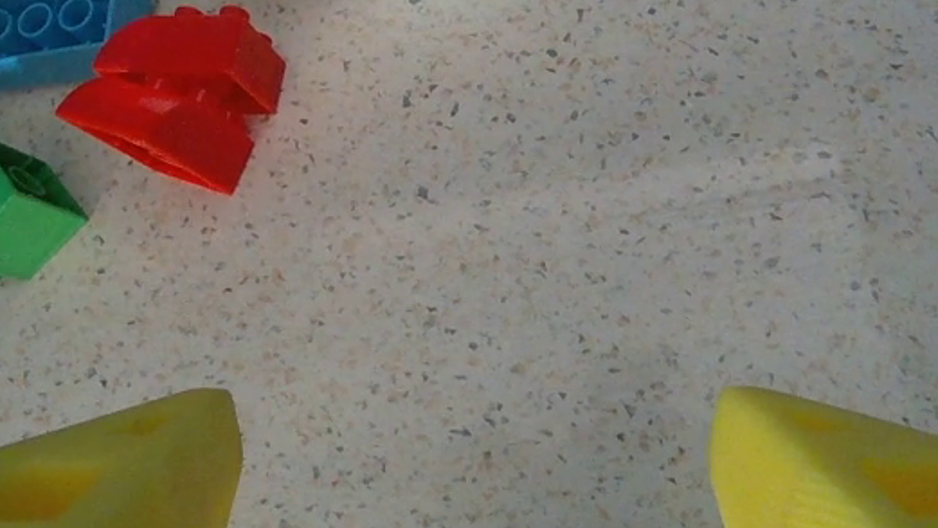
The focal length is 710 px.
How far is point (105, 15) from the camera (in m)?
0.238
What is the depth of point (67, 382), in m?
0.216
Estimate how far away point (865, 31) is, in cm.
20.2
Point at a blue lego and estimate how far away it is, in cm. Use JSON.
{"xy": [33, 33], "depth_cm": 24.2}
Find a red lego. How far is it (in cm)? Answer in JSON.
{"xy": [173, 96], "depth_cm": 20.5}
